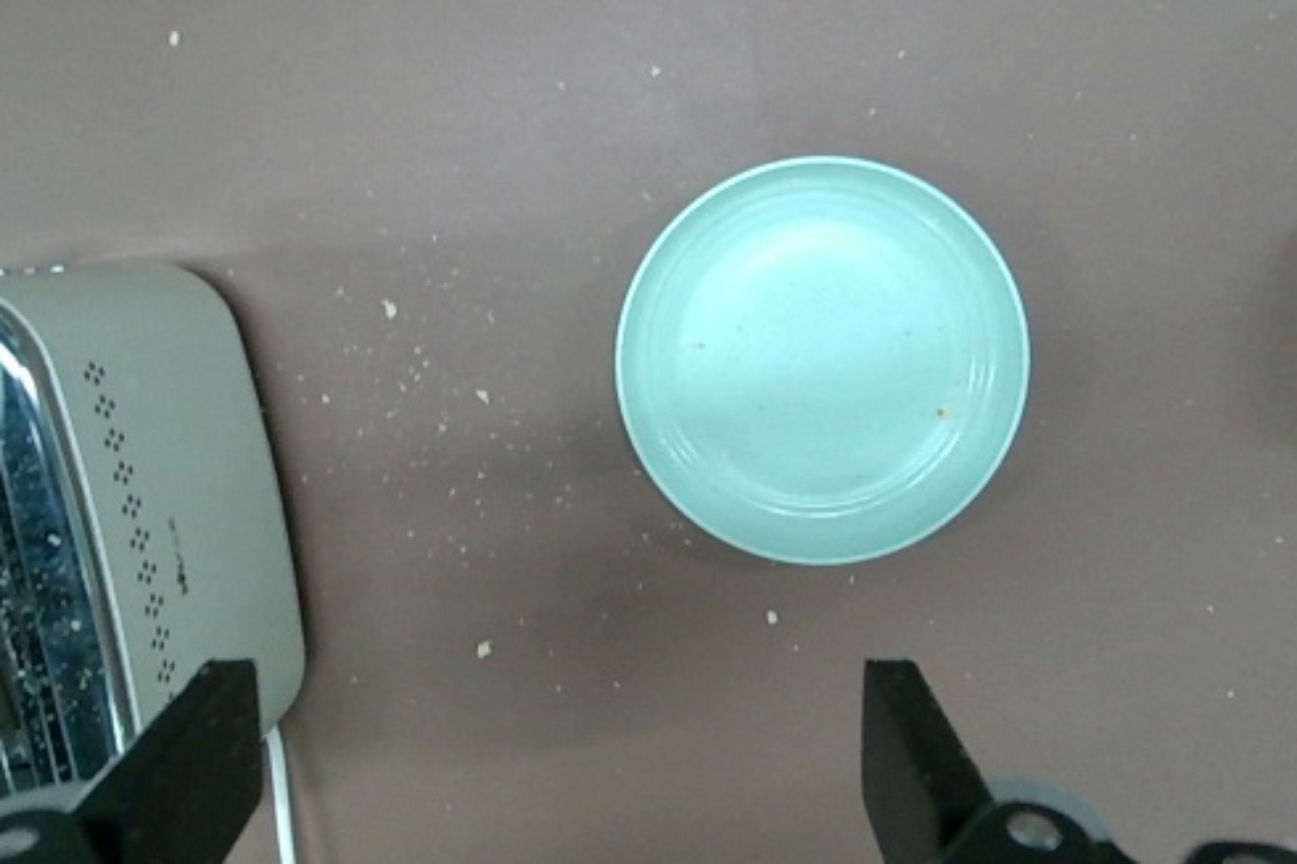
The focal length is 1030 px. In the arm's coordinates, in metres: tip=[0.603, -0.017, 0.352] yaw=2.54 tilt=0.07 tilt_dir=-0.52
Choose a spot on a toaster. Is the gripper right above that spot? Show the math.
Toaster: at (30, 521)
Going straight down, the gripper lands at: (657, 351)
Offset right in the image ≈ -0.213 m
Offset up in the image ≈ -0.032 m
Image right, in the arm's axes = (cos(yaw), sin(yaw)) = (cos(2.54), sin(2.54)) = (-0.824, 0.566)
Image up, in the arm's axes = (-sin(yaw), cos(yaw)) = (-0.566, -0.824)
Move = offset right · image right + offset up · image up = -0.213 · (-0.824, 0.566) + (-0.032) · (-0.566, -0.824) = (0.194, -0.094) m
Target = tip + move = (0.603, -0.017) + (0.194, -0.094) = (0.797, -0.111) m
Distance to move = √(0.194² + (-0.094)²) = 0.216 m
Lined up (within 0.02 m)? 0.216 ≥ 0.02, so no
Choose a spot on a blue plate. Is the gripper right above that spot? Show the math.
Blue plate: at (822, 355)
Going straight down, the gripper lands at: (657, 351)
Offset right in the image ≈ 0.082 m
Offset up in the image ≈ -0.003 m
Image right, in the arm's axes = (cos(yaw), sin(yaw)) = (cos(2.54), sin(2.54)) = (-0.824, 0.566)
Image up, in the arm's axes = (-sin(yaw), cos(yaw)) = (-0.566, -0.824)
Move = offset right · image right + offset up · image up = 0.082 · (-0.824, 0.566) + (-0.003) · (-0.566, -0.824) = (-0.066, 0.049) m
Target = tip + move = (0.603, -0.017) + (-0.066, 0.049) = (0.537, 0.032) m
Distance to move = √((-0.066)² + 0.049²) = 0.082 m
Lined up (within 0.02 m)? 0.082 ≥ 0.02, so no
